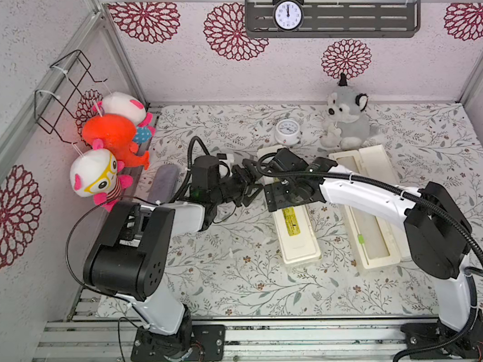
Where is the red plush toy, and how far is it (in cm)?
(116, 132), 89.0 cm
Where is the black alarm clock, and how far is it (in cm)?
(287, 10), 91.1 cm
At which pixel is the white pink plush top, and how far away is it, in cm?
(125, 105), 96.5 cm
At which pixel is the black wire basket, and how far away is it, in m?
(64, 78), 0.794 m
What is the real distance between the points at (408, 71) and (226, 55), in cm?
63.1
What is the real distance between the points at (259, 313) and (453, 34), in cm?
99.5
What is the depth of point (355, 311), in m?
0.800
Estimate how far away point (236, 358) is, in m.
0.744
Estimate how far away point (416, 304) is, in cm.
81.0
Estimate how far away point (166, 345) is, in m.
0.691
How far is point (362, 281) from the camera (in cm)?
84.7
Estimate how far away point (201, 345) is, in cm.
74.9
